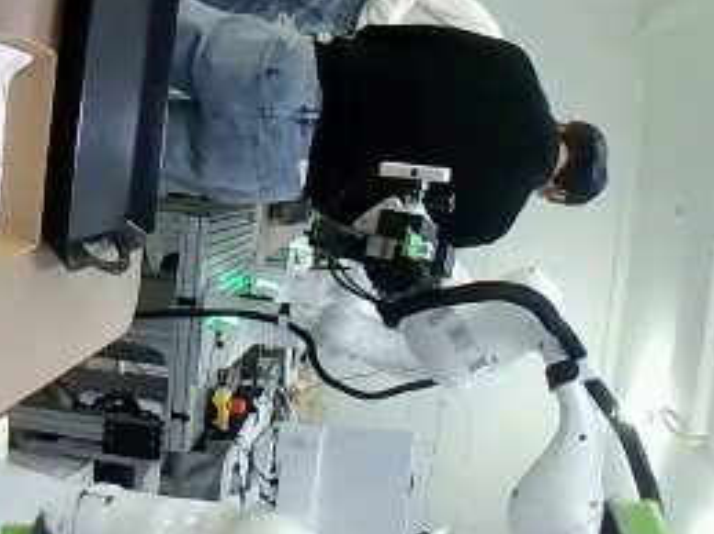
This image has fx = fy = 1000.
the spot at pixel (470, 315) vs the spot at pixel (155, 348), which is further away Between the spot at pixel (470, 315) and the spot at pixel (155, 348), the more distant from the lens is the spot at pixel (155, 348).
the spot at pixel (155, 397) vs the spot at pixel (136, 521), which is further away Between the spot at pixel (155, 397) and the spot at pixel (136, 521), the more distant from the lens is the spot at pixel (155, 397).
the spot at pixel (39, 403) vs the spot at pixel (660, 20), which is further away Between the spot at pixel (39, 403) and the spot at pixel (660, 20), the more distant from the lens is the spot at pixel (660, 20).
Can you tell how far the spot at pixel (334, 499) is from the camera? In meters, please. The spot at pixel (334, 499) sits 2.92 metres from the camera.
How much distance lies between the spot at pixel (136, 521) and the spot at pixel (155, 348), point to point? In meters, please. Taking depth into account, the spot at pixel (136, 521) and the spot at pixel (155, 348) are 1.59 metres apart.
